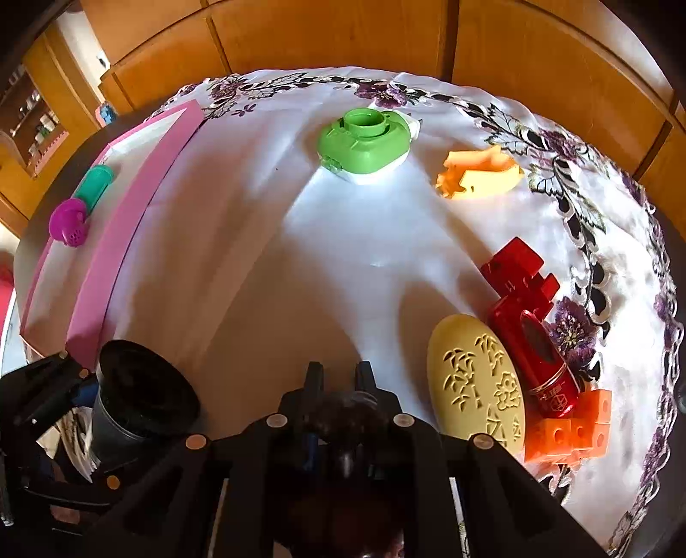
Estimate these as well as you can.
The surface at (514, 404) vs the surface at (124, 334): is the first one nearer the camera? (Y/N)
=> Y
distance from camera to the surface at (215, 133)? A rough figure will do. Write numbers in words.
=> twenty-one centimetres
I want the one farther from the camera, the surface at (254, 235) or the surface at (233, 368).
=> the surface at (254, 235)
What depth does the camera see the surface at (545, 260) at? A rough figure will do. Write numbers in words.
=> thirteen centimetres
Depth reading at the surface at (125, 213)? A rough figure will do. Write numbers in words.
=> fifteen centimetres
